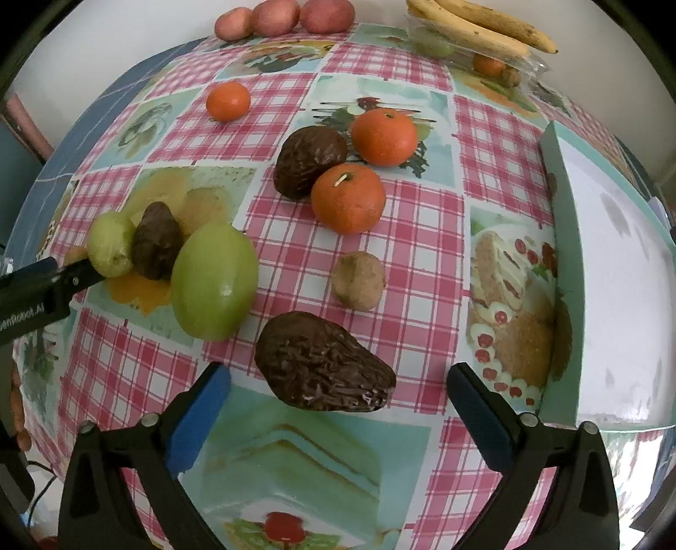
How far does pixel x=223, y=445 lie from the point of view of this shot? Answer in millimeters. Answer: 98 mm
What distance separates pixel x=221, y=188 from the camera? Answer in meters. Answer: 0.141 m
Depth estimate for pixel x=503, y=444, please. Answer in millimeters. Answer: 56 mm
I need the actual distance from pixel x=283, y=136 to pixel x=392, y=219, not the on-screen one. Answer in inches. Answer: 3.8 in
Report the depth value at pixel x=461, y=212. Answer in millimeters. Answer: 133 mm
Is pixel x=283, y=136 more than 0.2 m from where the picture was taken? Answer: No
